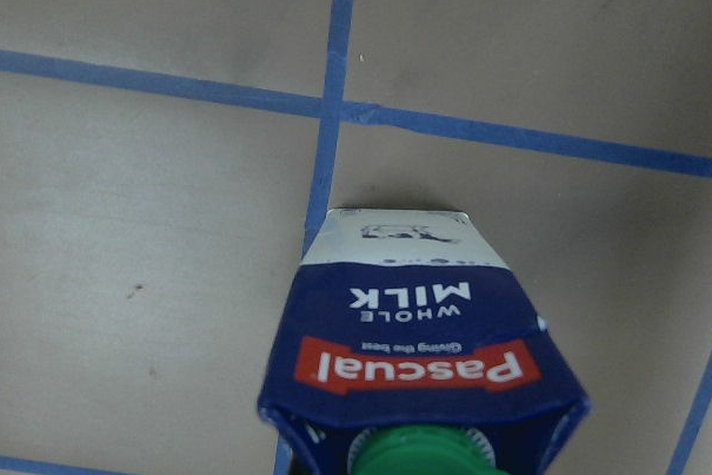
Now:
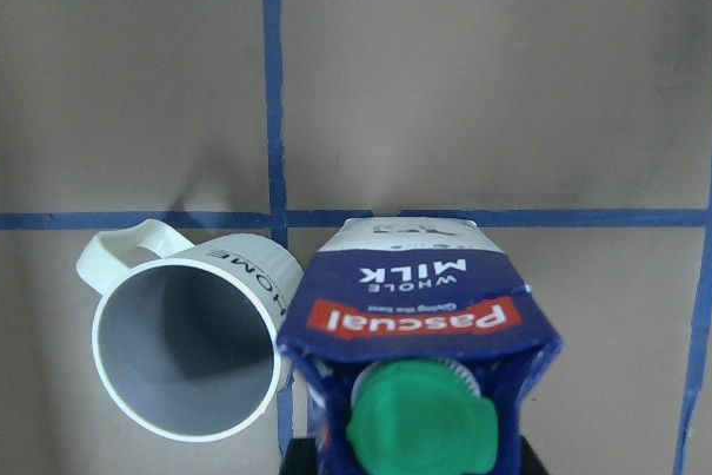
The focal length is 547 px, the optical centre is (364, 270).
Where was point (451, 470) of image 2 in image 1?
moved
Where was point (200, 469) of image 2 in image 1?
out of view
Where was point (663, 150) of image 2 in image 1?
[274, 21]
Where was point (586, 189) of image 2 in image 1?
[190, 54]
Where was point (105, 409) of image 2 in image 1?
out of view
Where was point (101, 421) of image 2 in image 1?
out of view
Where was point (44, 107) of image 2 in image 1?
out of view
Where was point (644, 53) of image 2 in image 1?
out of view
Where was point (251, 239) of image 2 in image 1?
out of view
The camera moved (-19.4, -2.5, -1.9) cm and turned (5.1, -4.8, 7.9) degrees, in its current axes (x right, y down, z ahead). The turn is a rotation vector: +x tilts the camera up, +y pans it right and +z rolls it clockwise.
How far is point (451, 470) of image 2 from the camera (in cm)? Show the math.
Match in image 1: it moved, so can't triangulate
Depth by eye ~ 12.6 cm
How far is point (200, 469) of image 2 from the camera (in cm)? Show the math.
Match in image 1: out of view, so can't triangulate
Depth by eye ~ 35.1 cm
